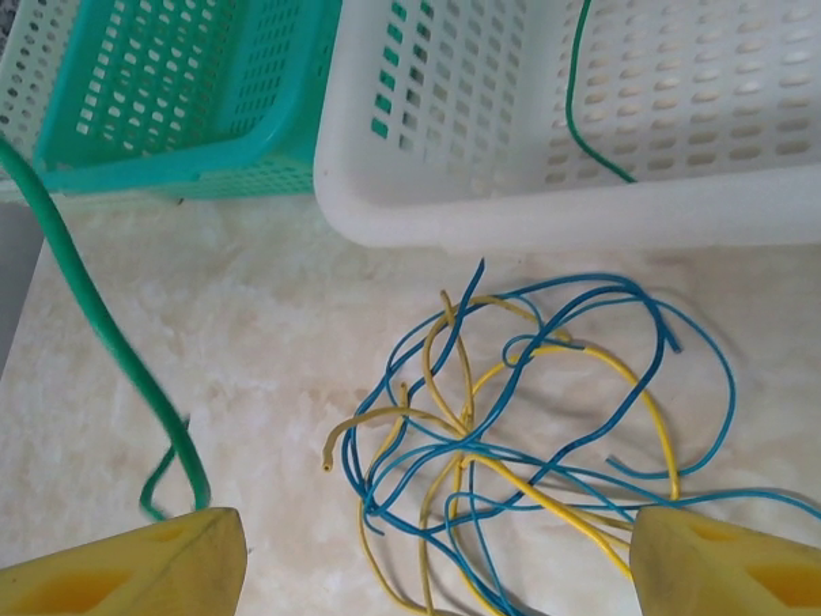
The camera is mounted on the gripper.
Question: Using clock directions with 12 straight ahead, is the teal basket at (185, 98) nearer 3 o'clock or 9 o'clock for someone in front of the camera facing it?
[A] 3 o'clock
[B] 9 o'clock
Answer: [A] 3 o'clock

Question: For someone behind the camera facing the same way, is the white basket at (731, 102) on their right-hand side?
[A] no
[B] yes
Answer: [B] yes

